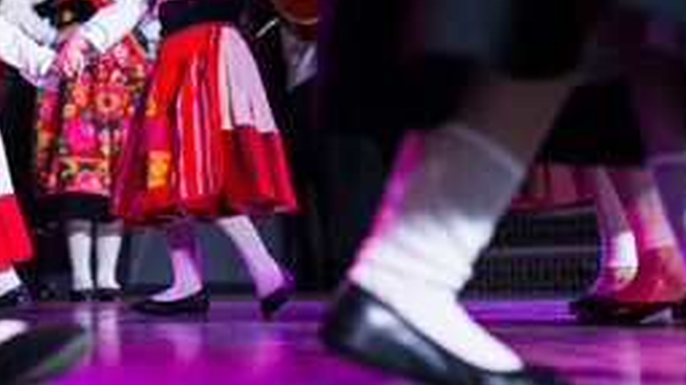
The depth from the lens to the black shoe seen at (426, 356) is 2.43 m.
